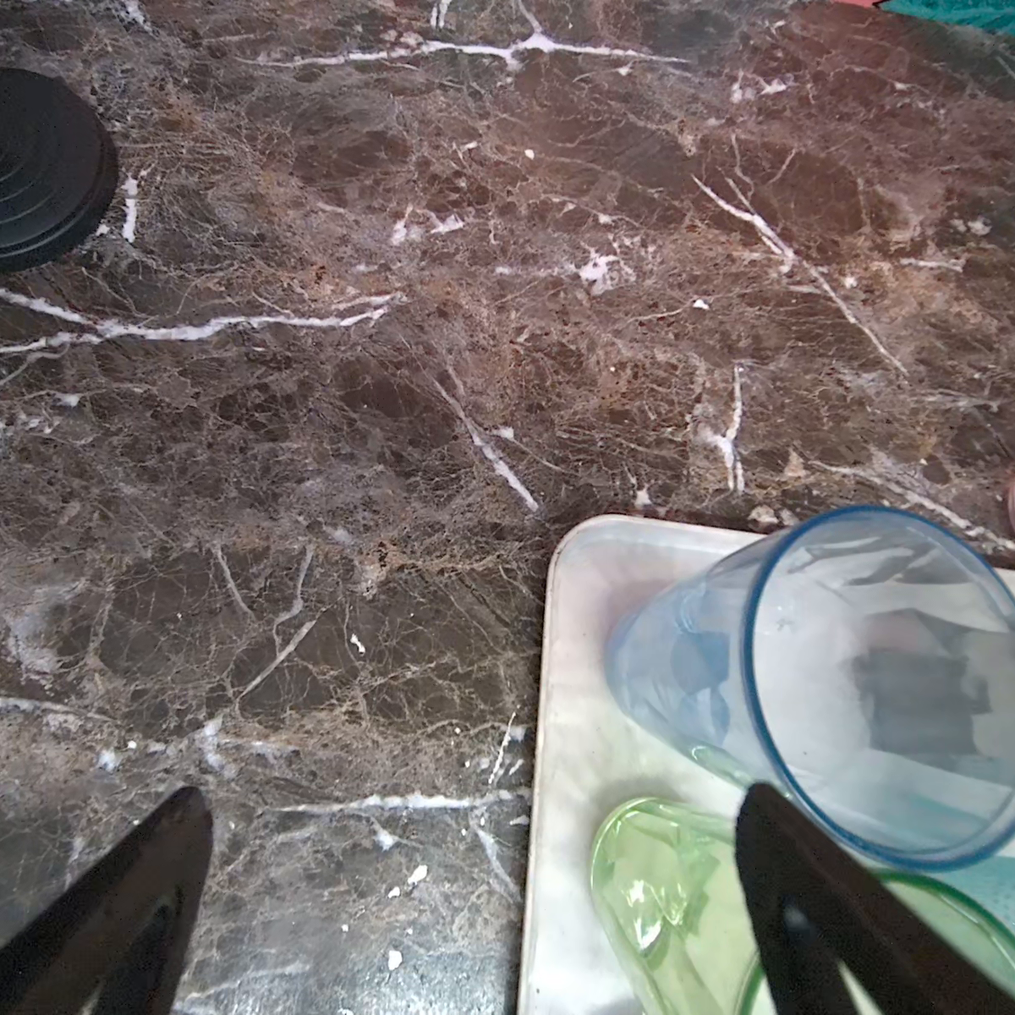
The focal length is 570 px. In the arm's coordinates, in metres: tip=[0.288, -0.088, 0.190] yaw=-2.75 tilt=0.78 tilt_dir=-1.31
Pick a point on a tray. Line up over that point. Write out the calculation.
Tray: pixel (600, 763)
Spot straight below the gripper: (423, 732)
Gap right in the image ≈ 0.081 m
Gap up in the image ≈ -0.013 m
Image right, in the arm's axes = (cos(yaw), sin(yaw)) = (cos(-2.75), sin(-2.75)) = (-0.924, -0.382)
Image up, in the arm's axes = (-sin(yaw), cos(yaw)) = (0.382, -0.924)
Move = gap right × image right + gap up × image up = 0.081 × (-0.924, -0.382) + (-0.013) × (0.382, -0.924) = (-0.080, -0.019) m
Goal = tip + move = (0.288, -0.088) + (-0.080, -0.019) = (0.208, -0.107) m
Length of the move = √((-0.080)² + (-0.019)²) = 0.082 m
Already lined up (within 0.02 m)? 0.082 ≥ 0.02, so no
